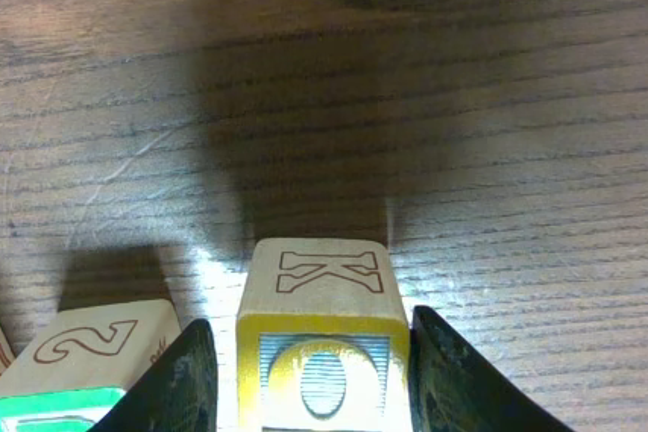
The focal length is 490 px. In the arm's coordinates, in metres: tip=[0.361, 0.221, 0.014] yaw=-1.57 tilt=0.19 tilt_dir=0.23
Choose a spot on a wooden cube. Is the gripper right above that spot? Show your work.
Wooden cube: pixel (90, 353)
Going straight down, the gripper lands at: (299, 358)
Offset right in the image ≈ -0.043 m
Offset up in the image ≈ -0.002 m
Image right, in the arm's axes = (cos(yaw), sin(yaw)) = (cos(-1.57), sin(-1.57)) = (0.001, -1.000)
Image up, in the arm's axes = (-sin(yaw), cos(yaw)) = (1.000, 0.001)
Move = offset right × image right + offset up × image up = -0.043 × (0.001, -1.000) + (-0.002) × (1.000, 0.001) = (-0.002, 0.043) m
Target = tip + move = (0.361, 0.221) + (-0.002, 0.043) = (0.359, 0.264) m
Distance to move = √((-0.002)² + 0.043²) = 0.043 m
Lined up (within 0.02 m)? 0.043 ≥ 0.02, so no
